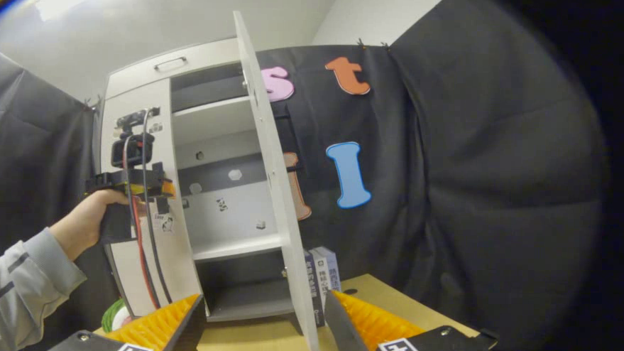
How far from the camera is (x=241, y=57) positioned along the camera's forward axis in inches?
23.71

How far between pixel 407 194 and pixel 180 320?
1.072m

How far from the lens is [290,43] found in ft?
7.593

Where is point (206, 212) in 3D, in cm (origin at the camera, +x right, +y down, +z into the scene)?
(-40.8, 15.8, 80.5)

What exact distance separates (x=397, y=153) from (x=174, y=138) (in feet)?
3.115

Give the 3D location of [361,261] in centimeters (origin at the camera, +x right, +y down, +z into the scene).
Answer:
(24.8, 43.8, 98.2)

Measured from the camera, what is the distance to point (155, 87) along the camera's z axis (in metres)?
0.546

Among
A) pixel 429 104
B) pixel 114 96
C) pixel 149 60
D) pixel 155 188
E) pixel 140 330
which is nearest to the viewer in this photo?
pixel 140 330

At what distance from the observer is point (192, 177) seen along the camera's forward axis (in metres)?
0.819

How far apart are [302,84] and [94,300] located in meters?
1.570

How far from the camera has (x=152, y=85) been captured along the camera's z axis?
546 mm

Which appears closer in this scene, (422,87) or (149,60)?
(149,60)

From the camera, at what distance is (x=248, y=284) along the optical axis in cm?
78.5

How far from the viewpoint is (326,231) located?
0.957 meters

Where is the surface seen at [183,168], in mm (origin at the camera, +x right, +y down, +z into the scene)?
(-514, -43, 817)

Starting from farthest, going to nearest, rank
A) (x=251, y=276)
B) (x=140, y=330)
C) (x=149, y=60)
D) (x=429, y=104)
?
(x=429, y=104)
(x=251, y=276)
(x=149, y=60)
(x=140, y=330)

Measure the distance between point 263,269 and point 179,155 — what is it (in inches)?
25.33

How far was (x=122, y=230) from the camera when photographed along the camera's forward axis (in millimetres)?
262

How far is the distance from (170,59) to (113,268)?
79.3 centimetres

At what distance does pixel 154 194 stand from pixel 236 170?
0.500m

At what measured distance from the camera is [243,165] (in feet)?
2.853

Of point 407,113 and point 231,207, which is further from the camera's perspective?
point 407,113

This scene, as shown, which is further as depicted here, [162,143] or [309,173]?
[309,173]
